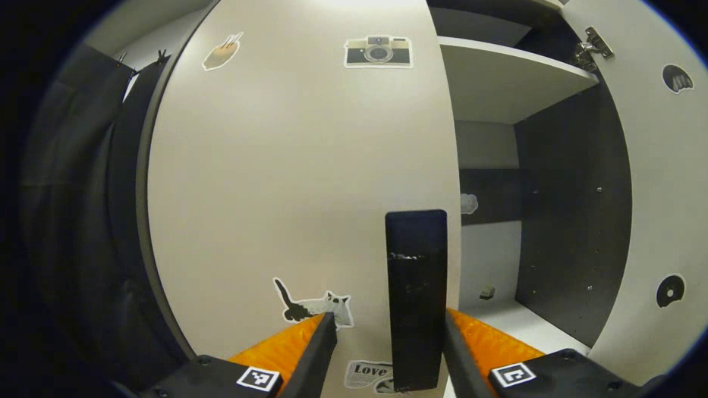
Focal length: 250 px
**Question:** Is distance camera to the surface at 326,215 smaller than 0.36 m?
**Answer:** Yes

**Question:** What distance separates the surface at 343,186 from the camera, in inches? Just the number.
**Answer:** 5.8

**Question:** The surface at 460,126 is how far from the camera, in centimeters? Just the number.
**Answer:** 42.2

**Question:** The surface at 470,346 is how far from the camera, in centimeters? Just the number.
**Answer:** 8.4

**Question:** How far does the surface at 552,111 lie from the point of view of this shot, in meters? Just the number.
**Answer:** 0.279

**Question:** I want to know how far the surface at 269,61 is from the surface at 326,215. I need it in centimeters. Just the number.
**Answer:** 14.5

